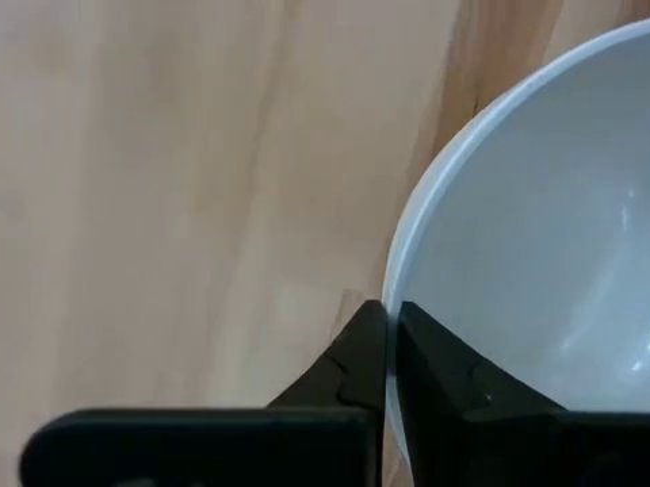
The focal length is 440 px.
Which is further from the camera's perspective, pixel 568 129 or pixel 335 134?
pixel 335 134

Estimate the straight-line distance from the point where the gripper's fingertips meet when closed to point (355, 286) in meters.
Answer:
0.097

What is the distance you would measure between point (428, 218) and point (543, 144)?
0.144 feet

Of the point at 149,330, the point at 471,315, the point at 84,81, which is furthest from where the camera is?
the point at 149,330

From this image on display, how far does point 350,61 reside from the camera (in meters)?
0.180

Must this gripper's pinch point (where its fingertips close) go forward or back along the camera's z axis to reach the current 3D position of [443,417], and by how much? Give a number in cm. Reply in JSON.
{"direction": "back", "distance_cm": 4.8}

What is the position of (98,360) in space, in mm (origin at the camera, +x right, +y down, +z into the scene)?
(-102, 53, 205)

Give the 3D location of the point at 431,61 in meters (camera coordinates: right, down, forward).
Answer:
(0.045, -0.077, 0.182)

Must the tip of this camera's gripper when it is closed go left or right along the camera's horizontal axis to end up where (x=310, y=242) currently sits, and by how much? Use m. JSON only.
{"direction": "left", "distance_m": 0.024}

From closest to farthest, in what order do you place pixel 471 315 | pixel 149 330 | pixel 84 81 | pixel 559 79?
pixel 559 79, pixel 471 315, pixel 84 81, pixel 149 330

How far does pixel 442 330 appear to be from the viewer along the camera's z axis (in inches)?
3.34

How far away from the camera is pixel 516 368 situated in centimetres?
13.7

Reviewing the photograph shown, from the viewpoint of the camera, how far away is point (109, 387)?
0.209m

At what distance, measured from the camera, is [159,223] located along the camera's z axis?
0.628 ft

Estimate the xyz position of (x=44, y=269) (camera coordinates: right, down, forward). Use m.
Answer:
(-0.118, 0.011, 0.193)

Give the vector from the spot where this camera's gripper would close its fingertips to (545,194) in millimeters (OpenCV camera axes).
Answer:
(46, -34, 15)

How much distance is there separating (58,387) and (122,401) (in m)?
0.028

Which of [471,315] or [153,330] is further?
[153,330]

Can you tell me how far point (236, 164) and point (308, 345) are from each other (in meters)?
0.090

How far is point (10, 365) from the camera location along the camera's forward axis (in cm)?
20.3

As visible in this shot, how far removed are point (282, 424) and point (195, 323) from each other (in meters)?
0.179

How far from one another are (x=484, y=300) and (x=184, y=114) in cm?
13.5

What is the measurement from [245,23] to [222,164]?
56 mm

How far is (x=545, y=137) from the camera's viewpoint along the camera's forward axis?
0.114 metres

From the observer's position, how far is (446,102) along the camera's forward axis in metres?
0.186

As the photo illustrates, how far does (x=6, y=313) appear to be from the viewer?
19.6cm

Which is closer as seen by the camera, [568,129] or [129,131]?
[568,129]
